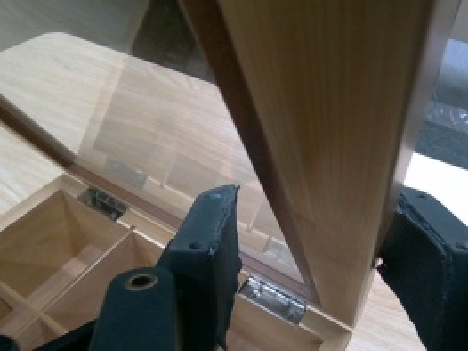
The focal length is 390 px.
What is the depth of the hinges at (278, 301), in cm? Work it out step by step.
Real size: about 3.8 cm
Endpoints: (245, 282), (303, 316)
Size in pixels = sqrt((303 - 245)^2 + (316 - 282)^2) = 67 px
Distance from the camera = focal length * real size / size in pixels = 390 * 3.8 / 67 = 22.1 cm
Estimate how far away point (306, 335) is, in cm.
20.9
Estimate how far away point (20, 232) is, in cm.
25.5
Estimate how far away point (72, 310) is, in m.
0.23
